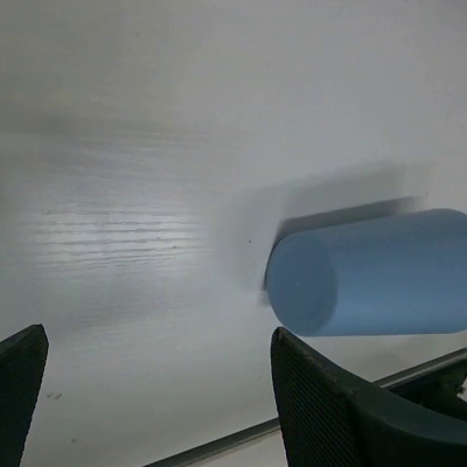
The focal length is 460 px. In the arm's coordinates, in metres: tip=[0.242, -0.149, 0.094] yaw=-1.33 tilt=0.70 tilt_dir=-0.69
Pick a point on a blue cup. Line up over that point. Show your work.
Blue cup: at (422, 272)
Going straight down, the gripper lands at: (64, 251)
Error right in the picture ≈ 0.181 m
Error up in the picture ≈ -0.032 m
Picture right, in the arm's axes = (cos(yaw), sin(yaw)) = (cos(-1.33), sin(-1.33)) = (0.238, -0.971)
Picture up, in the arm's axes = (-sin(yaw), cos(yaw)) = (0.971, 0.238)
Move = error right × picture right + error up × picture up = 0.181 × (0.238, -0.971) + (-0.032) × (0.971, 0.238) = (0.012, -0.183) m
Target = tip + move = (0.242, -0.149) + (0.012, -0.183) = (0.254, -0.332) m
Distance to move = √(0.012² + (-0.183)²) = 0.183 m
Lined up to begin with (within 0.02 m)? 0.183 ≥ 0.02, so no
